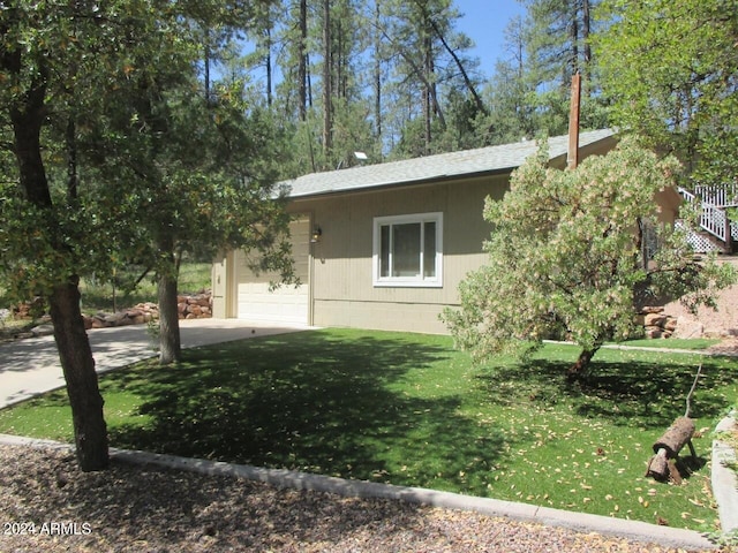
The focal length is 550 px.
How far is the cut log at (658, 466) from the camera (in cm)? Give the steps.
Edges: (661, 447), (657, 480)
True span ~ 23.3 cm
Span in the image = sqrt((661 - 657)**2 + (480 - 447)**2) = 33 px
Distance = focal length * true span / span in the image = 550 * 23.3 / 33 = 388.3 cm
